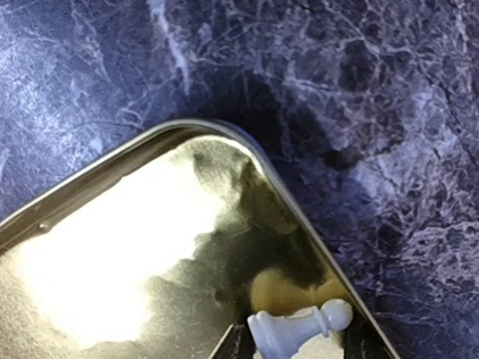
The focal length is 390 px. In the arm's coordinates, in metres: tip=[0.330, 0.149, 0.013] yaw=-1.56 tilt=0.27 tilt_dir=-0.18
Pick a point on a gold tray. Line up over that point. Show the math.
Gold tray: at (97, 301)
Going straight down, the gripper lands at: (299, 340)
Offset right in the picture ~ -0.055 m
Offset up in the picture ~ 0.011 m
Picture right, in the arm's axes = (cos(yaw), sin(yaw)) = (cos(-1.56), sin(-1.56)) = (0.011, -1.000)
Picture up, in the arm's axes = (-sin(yaw), cos(yaw)) = (1.000, 0.011)
Move = offset right * picture right + offset up * picture up = -0.055 * (0.011, -1.000) + 0.011 * (1.000, 0.011) = (0.010, 0.055) m
Goal = tip + move = (0.330, 0.149) + (0.010, 0.055) = (0.340, 0.204) m
Distance to move = sqrt(0.010**2 + 0.055**2) = 0.056 m
Lined up to begin with (within 0.02 m)? 0.056 >= 0.02, so no
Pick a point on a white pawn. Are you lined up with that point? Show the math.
White pawn: at (279, 335)
Going straight down, the gripper lands at: (299, 340)
Offset right in the picture ~ -0.005 m
Offset up in the picture ~ 0.007 m
Picture right, in the arm's axes = (cos(yaw), sin(yaw)) = (cos(-1.56), sin(-1.56)) = (0.011, -1.000)
Picture up, in the arm's axes = (-sin(yaw), cos(yaw)) = (1.000, 0.011)
Move = offset right * picture right + offset up * picture up = -0.005 * (0.011, -1.000) + 0.007 * (1.000, 0.011) = (0.007, 0.005) m
Goal = tip + move = (0.330, 0.149) + (0.007, 0.005) = (0.337, 0.154) m
Distance to move = sqrt(0.007**2 + 0.005**2) = 0.009 m
Lined up (within 0.02 m)? 0.009 < 0.02, so yes
